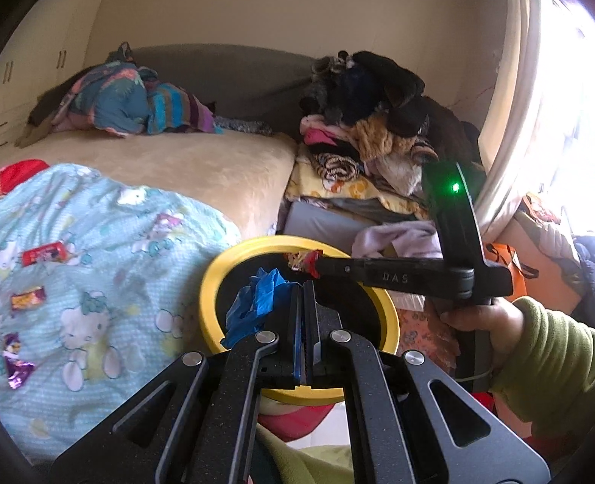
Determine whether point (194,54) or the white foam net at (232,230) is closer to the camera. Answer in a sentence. I'd need a view that shows the white foam net, and this one doesn't.
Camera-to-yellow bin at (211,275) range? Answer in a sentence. By my estimate, the yellow bin at (211,275) is 28.0 cm from the camera.
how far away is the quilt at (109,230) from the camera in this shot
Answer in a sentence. By my estimate, the quilt at (109,230) is 29.2 cm from the camera.
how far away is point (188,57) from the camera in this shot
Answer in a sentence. Point (188,57) appears at a camera distance of 119.5 cm.
